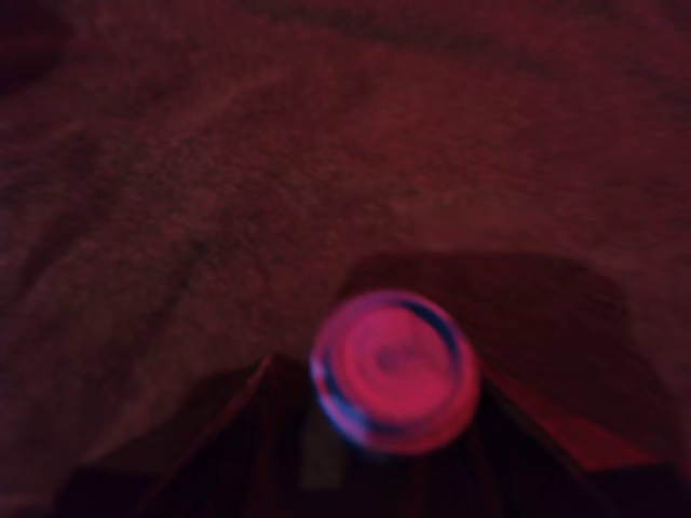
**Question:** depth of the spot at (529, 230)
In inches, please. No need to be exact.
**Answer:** Estimated at 7 inches.

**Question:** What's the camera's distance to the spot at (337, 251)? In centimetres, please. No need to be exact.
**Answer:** I'd estimate 17 centimetres.

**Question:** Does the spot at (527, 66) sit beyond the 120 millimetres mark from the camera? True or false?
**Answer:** True

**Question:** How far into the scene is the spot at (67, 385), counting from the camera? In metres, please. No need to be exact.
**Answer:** 0.13 metres.

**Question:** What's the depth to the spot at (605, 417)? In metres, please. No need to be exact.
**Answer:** That's 0.14 metres.

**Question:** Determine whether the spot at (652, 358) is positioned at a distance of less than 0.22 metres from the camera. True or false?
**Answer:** True

